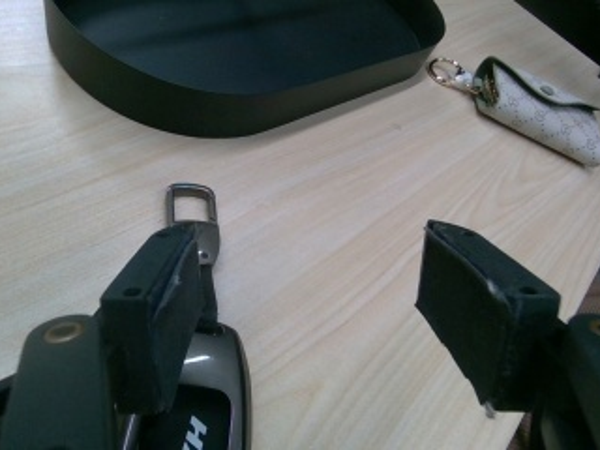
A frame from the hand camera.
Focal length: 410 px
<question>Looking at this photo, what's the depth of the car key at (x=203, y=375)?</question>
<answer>124 mm from the camera.</answer>
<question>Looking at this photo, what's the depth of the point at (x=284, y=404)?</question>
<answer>148 mm from the camera.</answer>
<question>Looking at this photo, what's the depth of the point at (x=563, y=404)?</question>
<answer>65 mm from the camera.</answer>
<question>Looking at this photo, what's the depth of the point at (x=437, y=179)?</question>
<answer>259 mm from the camera.</answer>
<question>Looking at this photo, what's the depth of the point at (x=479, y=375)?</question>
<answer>79 mm from the camera.</answer>
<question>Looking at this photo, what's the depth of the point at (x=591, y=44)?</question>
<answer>530 mm from the camera.</answer>
